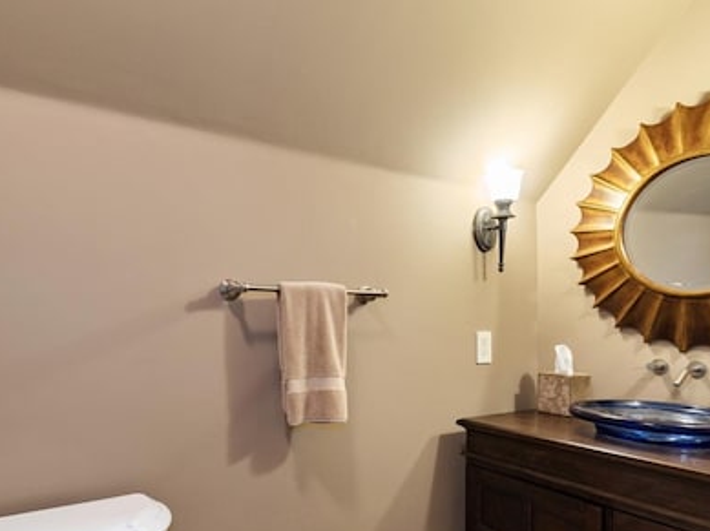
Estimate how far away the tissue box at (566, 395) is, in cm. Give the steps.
Endpoints: (536, 393), (589, 393)
True span ≈ 19.9 cm
Apparent span = 589 − 536 = 53 px
Focal length ≈ 440 px
Distance = focal length × true span ÷ apparent span = 440 × 19.9 ÷ 53 = 165.2 cm
